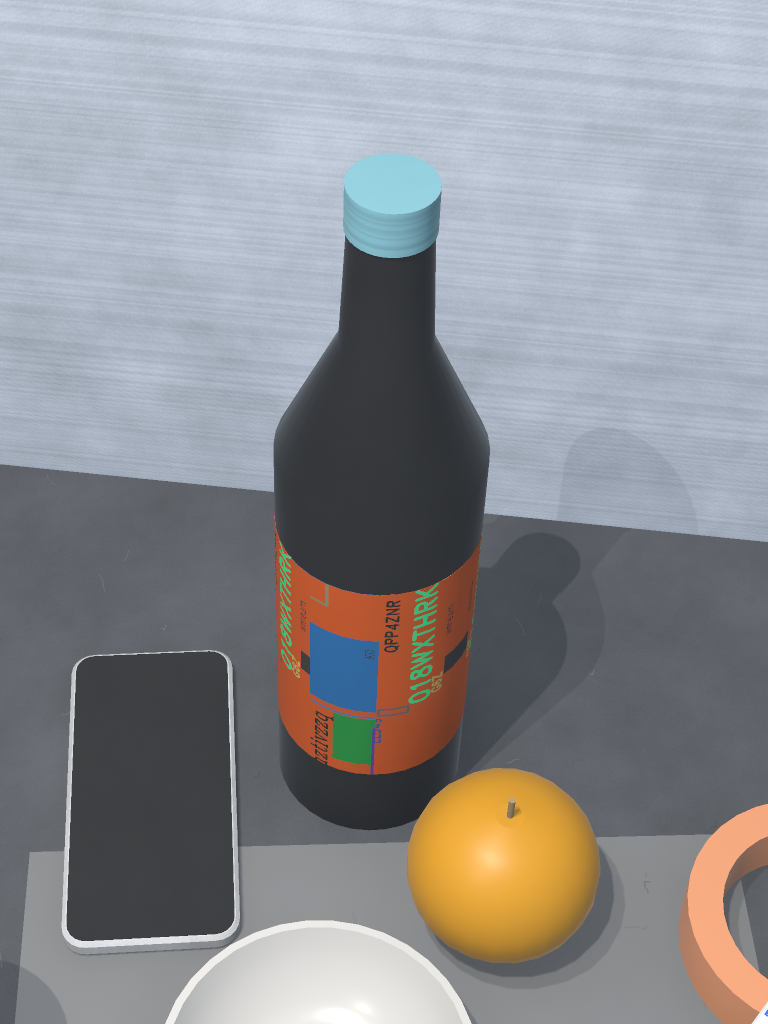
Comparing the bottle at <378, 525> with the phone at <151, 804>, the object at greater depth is the phone.
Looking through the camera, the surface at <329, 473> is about twenty-five inches away.
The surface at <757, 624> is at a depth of thirty-four inches.
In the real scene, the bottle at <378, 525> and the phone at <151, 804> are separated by eight inches, point to point.
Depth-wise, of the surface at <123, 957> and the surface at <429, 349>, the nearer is the surface at <429, 349>.
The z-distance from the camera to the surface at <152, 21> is thirty-two inches.
